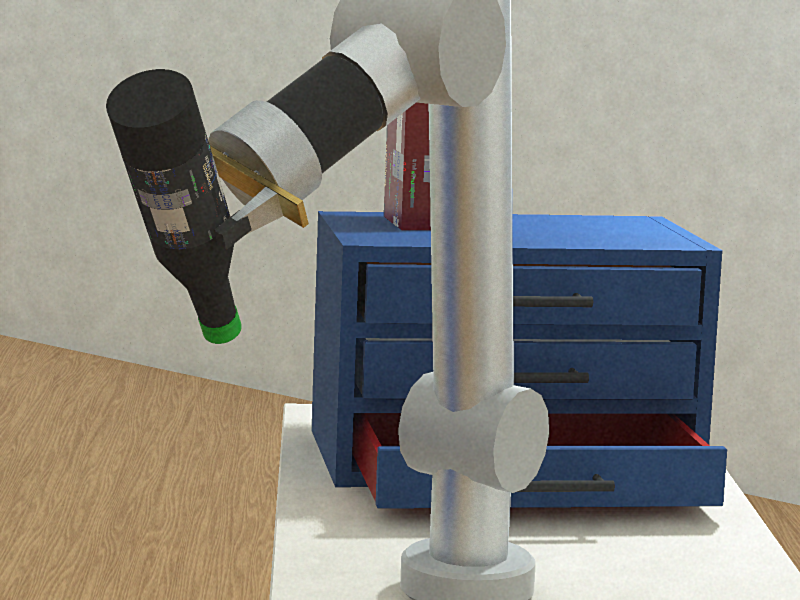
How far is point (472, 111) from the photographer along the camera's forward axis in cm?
173.0

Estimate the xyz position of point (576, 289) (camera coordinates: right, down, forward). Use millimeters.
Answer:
(185, -11, 2174)

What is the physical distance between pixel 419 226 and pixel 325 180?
123.24 inches

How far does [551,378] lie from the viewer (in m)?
2.151

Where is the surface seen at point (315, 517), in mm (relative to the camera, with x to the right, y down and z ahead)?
(-85, 218, 2078)

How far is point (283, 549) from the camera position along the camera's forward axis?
1972 millimetres

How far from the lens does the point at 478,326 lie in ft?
5.842

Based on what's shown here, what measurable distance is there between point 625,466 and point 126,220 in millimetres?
3875

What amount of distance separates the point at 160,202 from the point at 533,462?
0.539 m

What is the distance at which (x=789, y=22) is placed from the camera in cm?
455.4

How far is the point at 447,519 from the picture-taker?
5.999 feet

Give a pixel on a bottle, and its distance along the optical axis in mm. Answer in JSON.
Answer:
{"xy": [177, 190], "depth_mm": 1423}

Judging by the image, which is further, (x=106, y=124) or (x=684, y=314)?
(x=106, y=124)

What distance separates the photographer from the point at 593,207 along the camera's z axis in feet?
16.107

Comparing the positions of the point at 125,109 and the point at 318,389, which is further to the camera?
the point at 318,389

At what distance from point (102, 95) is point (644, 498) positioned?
12.920 feet

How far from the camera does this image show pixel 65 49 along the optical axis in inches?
230.81

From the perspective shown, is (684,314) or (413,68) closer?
(413,68)
